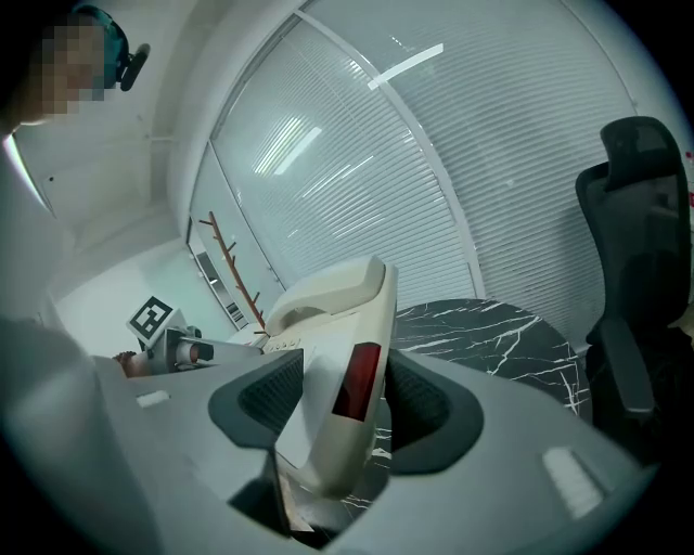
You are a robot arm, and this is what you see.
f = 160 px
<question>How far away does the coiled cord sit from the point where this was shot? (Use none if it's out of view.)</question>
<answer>none</answer>
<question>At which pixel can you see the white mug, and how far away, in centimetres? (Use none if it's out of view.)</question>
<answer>none</answer>
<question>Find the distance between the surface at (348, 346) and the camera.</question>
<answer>approx. 9.3 cm</answer>
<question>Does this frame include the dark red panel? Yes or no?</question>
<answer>yes</answer>
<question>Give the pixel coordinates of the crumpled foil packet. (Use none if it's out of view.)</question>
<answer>none</answer>
